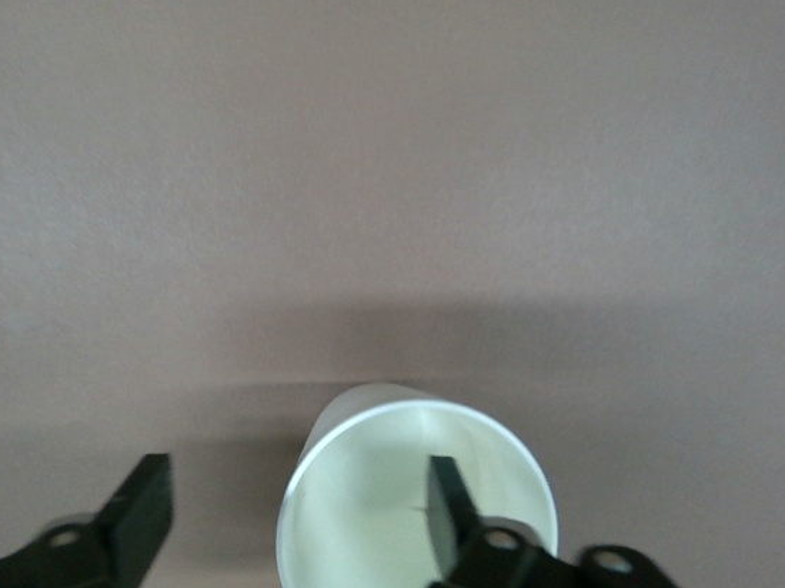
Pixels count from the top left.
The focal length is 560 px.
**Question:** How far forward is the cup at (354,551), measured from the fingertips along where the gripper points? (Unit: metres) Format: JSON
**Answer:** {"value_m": 0.034}

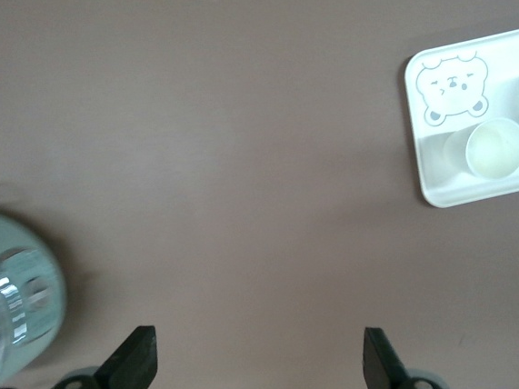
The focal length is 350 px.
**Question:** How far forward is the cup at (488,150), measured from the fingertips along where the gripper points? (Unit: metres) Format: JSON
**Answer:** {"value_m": 0.293}

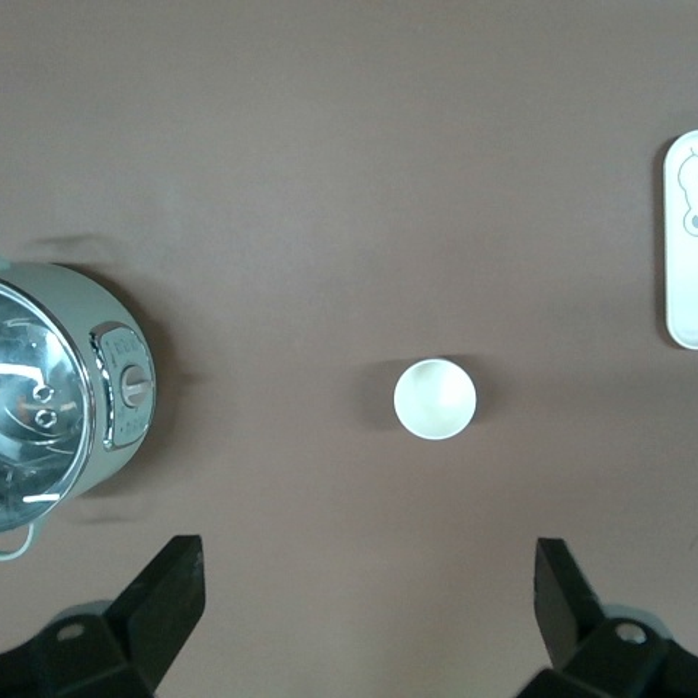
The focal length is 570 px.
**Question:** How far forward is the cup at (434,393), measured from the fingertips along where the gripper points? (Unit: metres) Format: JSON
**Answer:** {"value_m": 0.369}

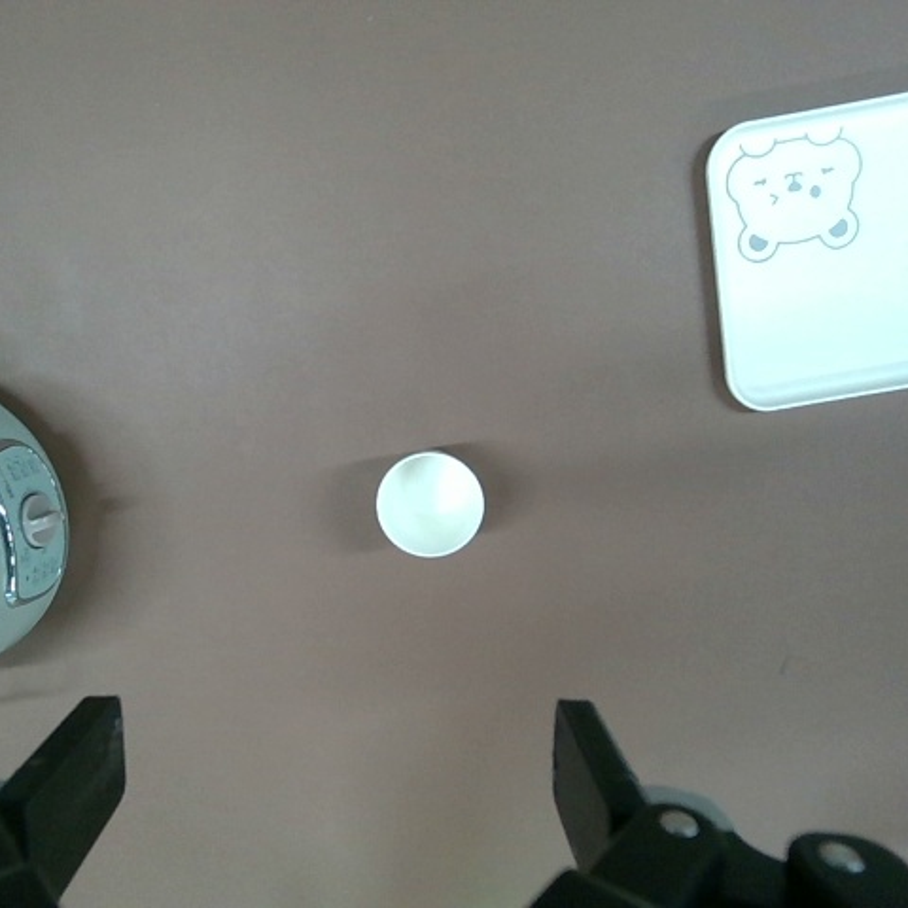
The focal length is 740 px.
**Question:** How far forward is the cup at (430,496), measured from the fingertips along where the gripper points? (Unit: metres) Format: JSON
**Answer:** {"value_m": 0.366}

